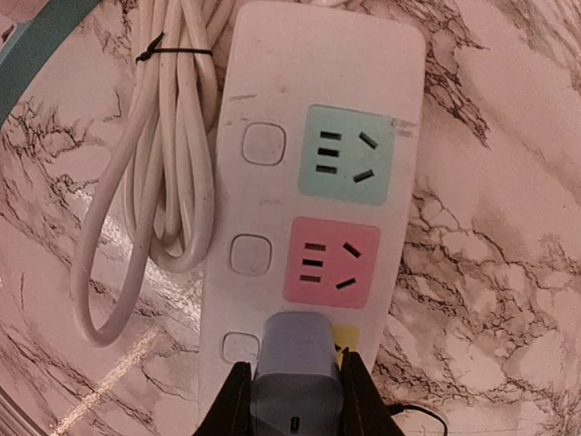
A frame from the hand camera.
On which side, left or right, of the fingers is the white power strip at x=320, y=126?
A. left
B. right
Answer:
B. right
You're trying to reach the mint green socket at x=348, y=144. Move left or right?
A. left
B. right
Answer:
B. right
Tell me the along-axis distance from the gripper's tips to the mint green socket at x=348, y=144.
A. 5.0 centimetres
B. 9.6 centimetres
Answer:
A. 5.0 centimetres
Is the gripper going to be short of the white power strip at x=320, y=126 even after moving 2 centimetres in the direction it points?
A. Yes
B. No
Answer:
A. Yes
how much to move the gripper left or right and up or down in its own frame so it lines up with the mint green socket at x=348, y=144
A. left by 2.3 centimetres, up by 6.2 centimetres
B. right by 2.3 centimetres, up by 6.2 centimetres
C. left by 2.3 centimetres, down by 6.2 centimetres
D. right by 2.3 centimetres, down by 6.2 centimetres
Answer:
B. right by 2.3 centimetres, up by 6.2 centimetres
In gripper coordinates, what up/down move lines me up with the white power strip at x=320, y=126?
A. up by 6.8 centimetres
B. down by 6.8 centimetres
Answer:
A. up by 6.8 centimetres
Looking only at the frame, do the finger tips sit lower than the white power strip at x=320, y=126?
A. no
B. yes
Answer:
B. yes
